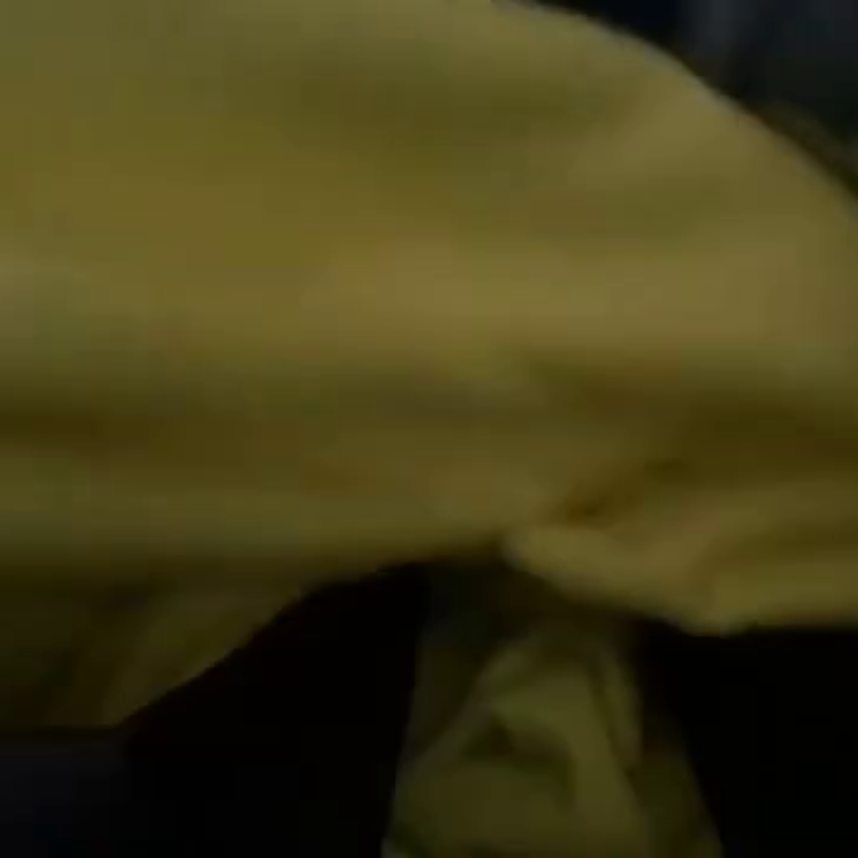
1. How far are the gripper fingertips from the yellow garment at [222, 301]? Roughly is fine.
6 centimetres
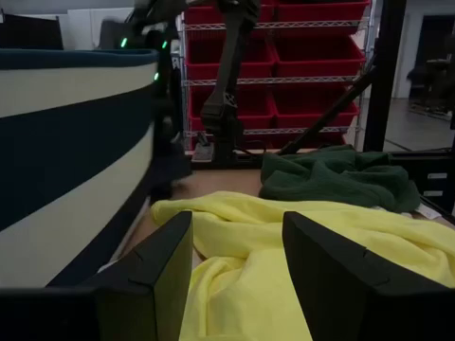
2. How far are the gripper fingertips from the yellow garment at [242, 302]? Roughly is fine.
15 centimetres
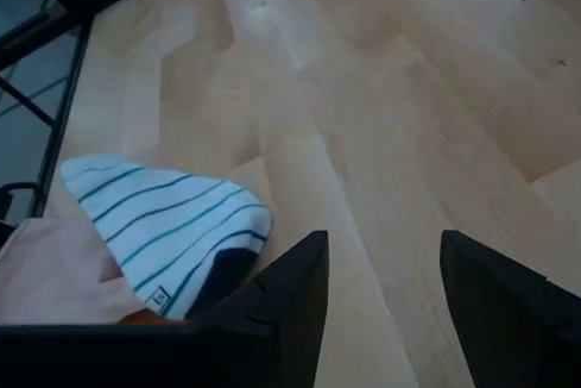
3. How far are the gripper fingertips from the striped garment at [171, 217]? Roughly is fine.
17 centimetres
